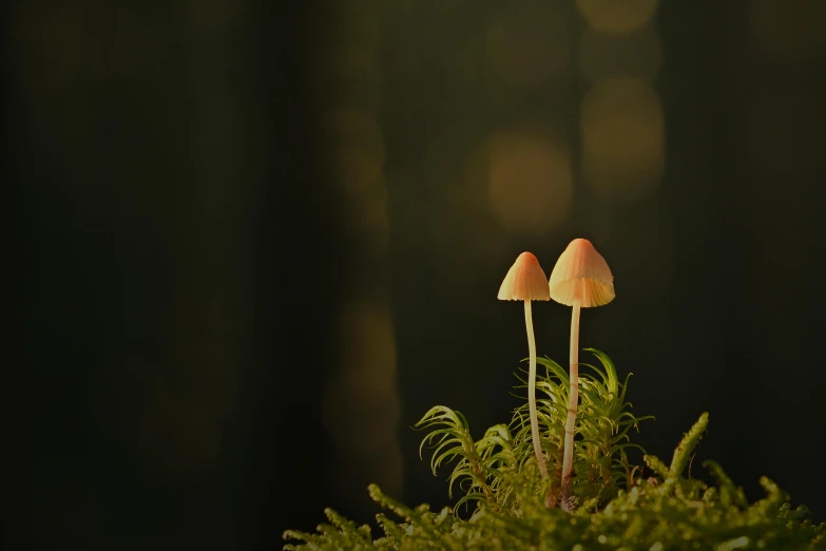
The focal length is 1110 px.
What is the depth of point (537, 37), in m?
0.304
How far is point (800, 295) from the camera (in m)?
0.273
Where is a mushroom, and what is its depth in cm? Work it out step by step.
Location: (578, 291)
Opposite edges: (565, 509), (582, 241)
Size in pixels = √((582 - 565)² + (509 - 241)²) = 269 px
Real size ≈ 5.0 cm
Distance = focal length · real size / size in pixels = 1110 · 5.0 / 269 = 20.6 cm
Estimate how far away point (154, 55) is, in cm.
29.6
